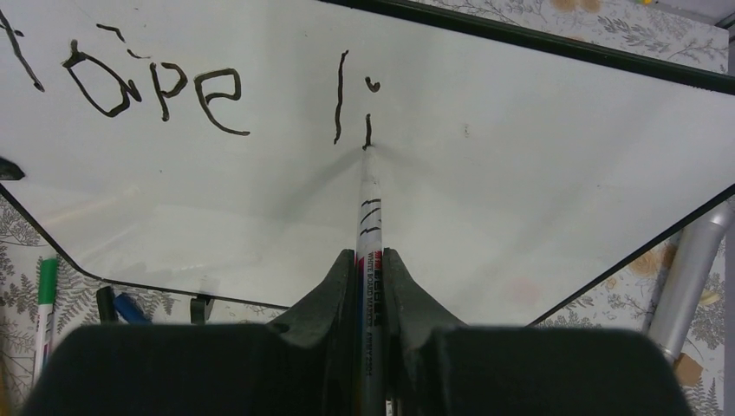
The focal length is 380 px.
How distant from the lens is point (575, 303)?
424 mm

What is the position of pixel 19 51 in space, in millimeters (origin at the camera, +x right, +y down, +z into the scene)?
(-152, -70, 161)

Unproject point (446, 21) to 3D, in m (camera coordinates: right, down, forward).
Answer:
(0.028, -0.072, 0.140)

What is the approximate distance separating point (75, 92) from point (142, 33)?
0.184 ft

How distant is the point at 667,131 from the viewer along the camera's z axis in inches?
6.55

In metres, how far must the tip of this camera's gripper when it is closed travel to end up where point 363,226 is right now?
0.02

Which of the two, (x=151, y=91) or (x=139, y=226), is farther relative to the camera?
(x=139, y=226)

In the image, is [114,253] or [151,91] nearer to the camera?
[151,91]

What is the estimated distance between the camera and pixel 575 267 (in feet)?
0.86

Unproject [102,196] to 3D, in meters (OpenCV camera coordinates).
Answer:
(-0.173, -0.010, 0.239)

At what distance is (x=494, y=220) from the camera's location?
0.752 feet

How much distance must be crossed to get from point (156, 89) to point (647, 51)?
0.60m

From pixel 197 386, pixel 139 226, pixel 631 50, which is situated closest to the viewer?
pixel 197 386

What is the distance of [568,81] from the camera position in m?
0.15

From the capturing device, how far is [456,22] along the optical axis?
139mm

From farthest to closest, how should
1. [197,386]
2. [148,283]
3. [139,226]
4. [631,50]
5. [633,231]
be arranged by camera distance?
1. [631,50]
2. [148,283]
3. [139,226]
4. [633,231]
5. [197,386]

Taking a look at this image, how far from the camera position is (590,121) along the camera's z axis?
166 mm

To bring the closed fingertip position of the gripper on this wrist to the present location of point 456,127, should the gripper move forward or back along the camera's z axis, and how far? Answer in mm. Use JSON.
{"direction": "forward", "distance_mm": 26}

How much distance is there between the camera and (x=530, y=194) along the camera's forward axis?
20.7cm

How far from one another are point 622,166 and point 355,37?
145 millimetres

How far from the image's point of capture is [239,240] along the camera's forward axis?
27.2 centimetres

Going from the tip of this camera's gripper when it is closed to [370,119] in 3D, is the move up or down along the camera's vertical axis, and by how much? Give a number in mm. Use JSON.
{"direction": "up", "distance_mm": 62}

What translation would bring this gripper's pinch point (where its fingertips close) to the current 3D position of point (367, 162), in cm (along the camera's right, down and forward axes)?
(-0.1, -4.2, 3.2)

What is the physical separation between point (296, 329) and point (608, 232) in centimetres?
22.5

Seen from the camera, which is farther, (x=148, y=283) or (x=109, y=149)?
(x=148, y=283)

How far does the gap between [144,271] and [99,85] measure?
0.20m

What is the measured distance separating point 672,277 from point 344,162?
1.432 ft
